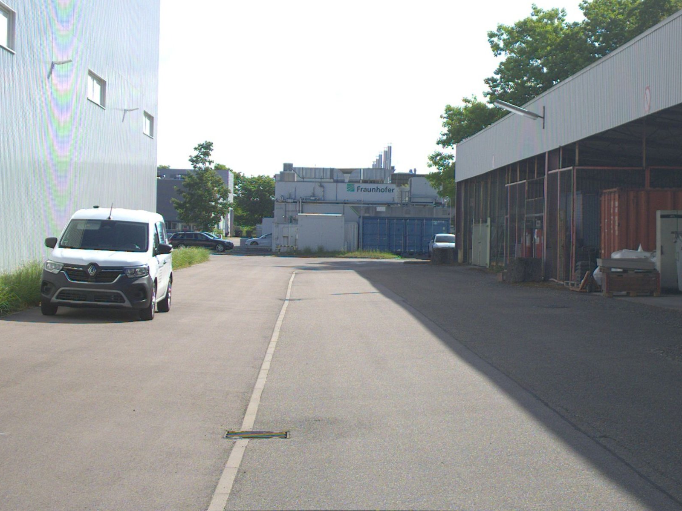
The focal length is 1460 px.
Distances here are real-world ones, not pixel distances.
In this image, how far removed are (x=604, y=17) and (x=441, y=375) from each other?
62820mm

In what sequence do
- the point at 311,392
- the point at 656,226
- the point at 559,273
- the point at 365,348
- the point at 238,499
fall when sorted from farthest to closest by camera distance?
the point at 559,273 → the point at 656,226 → the point at 365,348 → the point at 311,392 → the point at 238,499

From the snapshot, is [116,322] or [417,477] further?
[116,322]

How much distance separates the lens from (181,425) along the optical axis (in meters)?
11.8

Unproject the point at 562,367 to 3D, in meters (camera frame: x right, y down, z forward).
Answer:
(2.47, 1.24, 16.24)

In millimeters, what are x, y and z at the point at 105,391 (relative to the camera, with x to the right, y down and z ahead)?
(-2236, 1282, 13844)

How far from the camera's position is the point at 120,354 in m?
17.7

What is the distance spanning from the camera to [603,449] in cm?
1023

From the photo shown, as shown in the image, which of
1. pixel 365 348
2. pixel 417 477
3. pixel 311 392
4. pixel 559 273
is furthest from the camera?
pixel 559 273

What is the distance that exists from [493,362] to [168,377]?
3953 millimetres

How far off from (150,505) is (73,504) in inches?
17.1

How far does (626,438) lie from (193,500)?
3632mm

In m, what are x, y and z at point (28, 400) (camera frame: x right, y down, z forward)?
(-2.74, 1.27, 12.79)

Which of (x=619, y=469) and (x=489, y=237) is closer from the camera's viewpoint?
(x=619, y=469)

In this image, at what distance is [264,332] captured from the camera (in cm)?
2218

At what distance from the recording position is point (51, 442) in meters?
10.4

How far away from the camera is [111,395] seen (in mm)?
13436

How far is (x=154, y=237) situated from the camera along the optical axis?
2547cm

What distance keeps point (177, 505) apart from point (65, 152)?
1337 inches

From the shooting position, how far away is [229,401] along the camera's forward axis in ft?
44.8

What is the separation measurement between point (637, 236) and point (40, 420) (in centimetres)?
2709

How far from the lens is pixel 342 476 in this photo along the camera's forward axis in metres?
9.54

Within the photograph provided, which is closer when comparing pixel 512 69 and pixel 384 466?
pixel 384 466
